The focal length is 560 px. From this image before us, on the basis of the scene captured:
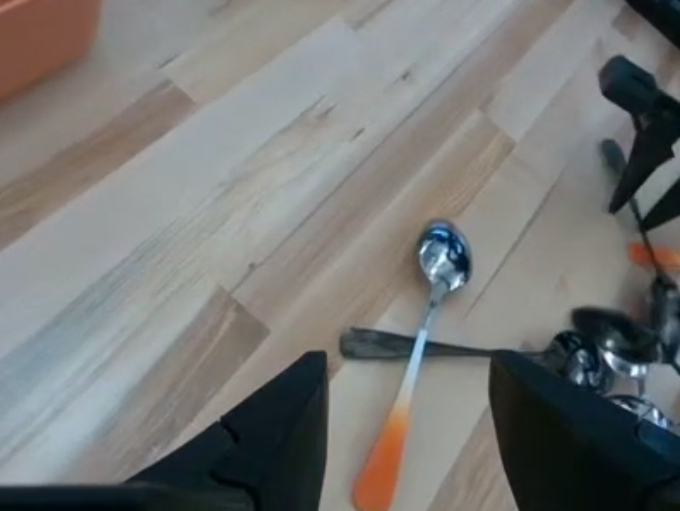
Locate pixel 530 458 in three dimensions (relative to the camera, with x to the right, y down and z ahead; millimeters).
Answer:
(30, 32, 85)

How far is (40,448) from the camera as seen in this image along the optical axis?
0.259m

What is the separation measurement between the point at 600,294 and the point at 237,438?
403 millimetres

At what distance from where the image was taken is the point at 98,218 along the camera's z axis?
314 mm

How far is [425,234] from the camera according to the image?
377mm

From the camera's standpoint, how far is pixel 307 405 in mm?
81

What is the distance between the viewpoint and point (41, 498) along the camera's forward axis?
3.5 cm

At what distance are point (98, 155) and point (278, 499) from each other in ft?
1.010

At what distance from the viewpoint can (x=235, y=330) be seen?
31.2cm

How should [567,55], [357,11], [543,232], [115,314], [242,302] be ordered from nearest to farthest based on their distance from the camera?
1. [115,314]
2. [242,302]
3. [543,232]
4. [357,11]
5. [567,55]

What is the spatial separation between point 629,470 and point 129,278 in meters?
0.286

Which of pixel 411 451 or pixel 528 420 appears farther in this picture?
pixel 411 451

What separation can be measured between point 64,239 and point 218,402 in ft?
0.396

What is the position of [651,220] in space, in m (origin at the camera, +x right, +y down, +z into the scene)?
(0.257, -0.029, 0.447)

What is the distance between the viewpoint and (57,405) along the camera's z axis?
0.268 meters

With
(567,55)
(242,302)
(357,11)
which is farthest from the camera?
(567,55)

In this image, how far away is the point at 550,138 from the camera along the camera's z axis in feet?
1.534

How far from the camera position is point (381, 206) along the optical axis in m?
0.380

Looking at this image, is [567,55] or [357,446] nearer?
[357,446]

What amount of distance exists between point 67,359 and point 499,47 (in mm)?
425

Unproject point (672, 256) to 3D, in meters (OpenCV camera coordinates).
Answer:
(0.281, 0.001, 0.456)

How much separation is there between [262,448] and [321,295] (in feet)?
0.891
